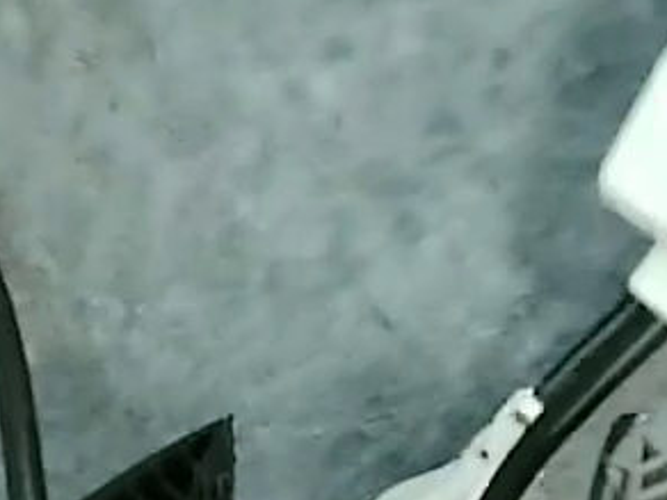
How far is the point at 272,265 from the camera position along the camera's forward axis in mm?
144

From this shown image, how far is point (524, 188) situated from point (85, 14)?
62 millimetres

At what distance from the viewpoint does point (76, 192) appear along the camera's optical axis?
0.14 metres

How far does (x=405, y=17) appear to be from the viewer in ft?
0.43

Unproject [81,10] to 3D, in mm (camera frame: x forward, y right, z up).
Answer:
(137, -33, 32)

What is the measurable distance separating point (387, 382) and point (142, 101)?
0.05 m

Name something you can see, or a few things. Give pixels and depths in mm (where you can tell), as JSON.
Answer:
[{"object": "carpet", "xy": [245, 30], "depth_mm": 135}, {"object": "cable", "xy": [574, 384]}]

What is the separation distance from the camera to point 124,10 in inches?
5.38

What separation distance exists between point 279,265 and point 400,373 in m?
0.02

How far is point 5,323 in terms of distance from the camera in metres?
0.15

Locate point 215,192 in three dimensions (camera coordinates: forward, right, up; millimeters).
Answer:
(142, -16, 8)

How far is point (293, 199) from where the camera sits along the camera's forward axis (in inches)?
5.55

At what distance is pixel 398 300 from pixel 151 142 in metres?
0.04

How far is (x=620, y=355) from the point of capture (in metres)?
0.13

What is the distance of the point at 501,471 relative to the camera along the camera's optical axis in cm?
13.4
